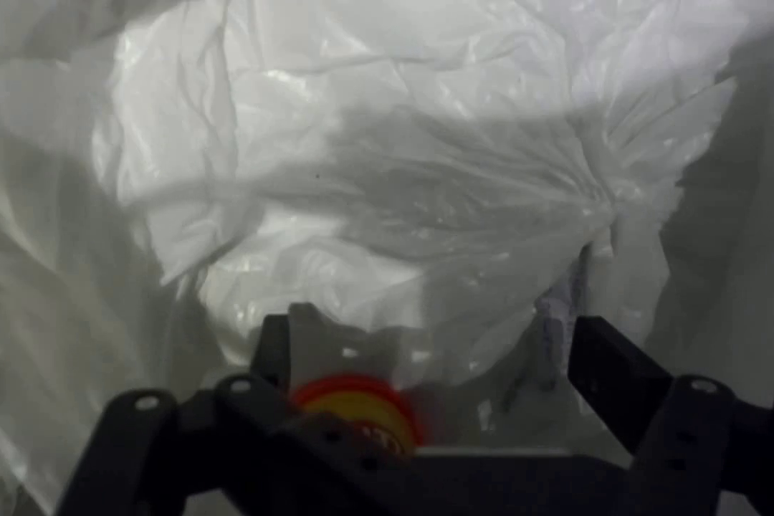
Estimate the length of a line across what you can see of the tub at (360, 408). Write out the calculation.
Physical size: about 4.1 cm
Edge pixels: (310, 381), (419, 429)
Apparent size = sqrt((419 - 310)^2 + (429 - 381)^2) = 119 px
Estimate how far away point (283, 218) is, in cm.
16.5
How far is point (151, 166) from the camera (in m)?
0.156
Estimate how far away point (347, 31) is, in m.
0.152
